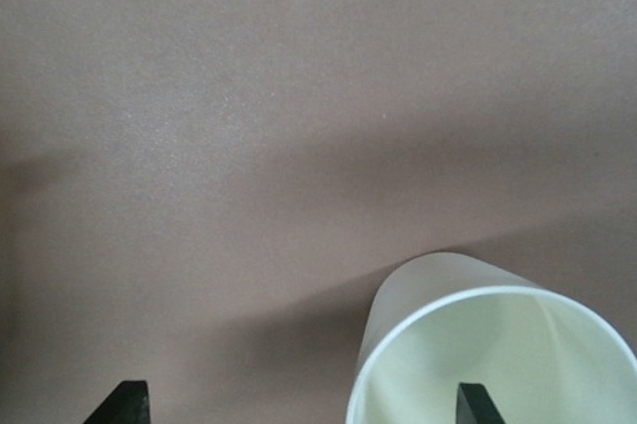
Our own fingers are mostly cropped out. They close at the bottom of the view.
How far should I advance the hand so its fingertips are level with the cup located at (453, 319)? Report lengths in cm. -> 5 centimeters
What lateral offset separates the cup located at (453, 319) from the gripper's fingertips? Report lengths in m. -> 0.06 meters to the right
